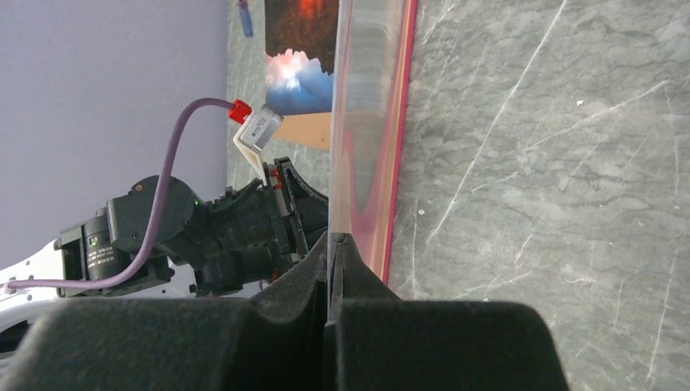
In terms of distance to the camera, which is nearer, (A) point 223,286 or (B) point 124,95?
(A) point 223,286

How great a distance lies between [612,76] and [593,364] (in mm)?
201

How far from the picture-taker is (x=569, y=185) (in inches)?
10.05

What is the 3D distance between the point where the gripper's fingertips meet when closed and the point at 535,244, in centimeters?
20.0

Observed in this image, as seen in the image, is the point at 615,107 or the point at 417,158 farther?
the point at 417,158

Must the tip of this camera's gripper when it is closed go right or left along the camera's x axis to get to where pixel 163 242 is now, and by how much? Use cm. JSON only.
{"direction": "left", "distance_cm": 14.3}

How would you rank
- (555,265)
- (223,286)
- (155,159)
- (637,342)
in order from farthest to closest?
(155,159)
(223,286)
(555,265)
(637,342)

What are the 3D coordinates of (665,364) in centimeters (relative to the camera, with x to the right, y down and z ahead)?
(19.7, 10.7, 22.0)

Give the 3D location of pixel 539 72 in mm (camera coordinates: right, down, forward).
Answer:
(142, -92, 266)

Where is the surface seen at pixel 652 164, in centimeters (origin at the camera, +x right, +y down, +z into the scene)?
(18.8, -1.9, 21.7)

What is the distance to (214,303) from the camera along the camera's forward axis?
3.3 cm

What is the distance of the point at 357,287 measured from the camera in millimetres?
86

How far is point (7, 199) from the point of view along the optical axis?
2.049 ft

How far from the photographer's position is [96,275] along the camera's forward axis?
1.032ft

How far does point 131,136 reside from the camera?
0.717m

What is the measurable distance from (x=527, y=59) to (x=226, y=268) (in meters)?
0.496

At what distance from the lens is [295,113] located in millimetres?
545

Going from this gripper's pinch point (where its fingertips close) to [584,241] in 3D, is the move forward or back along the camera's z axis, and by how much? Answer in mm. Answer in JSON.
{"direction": "forward", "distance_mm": 101}

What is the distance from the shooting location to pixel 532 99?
0.891ft

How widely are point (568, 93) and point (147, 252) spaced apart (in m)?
0.339

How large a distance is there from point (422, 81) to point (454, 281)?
0.199 m

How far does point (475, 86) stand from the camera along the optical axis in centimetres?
30.8

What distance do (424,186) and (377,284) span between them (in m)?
0.285

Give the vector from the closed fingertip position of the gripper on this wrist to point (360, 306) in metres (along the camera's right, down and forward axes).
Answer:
(0.007, -0.008, -0.116)

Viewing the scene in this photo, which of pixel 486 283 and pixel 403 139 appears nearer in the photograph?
pixel 486 283

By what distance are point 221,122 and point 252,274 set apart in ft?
1.291

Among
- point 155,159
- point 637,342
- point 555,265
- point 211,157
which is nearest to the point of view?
point 637,342
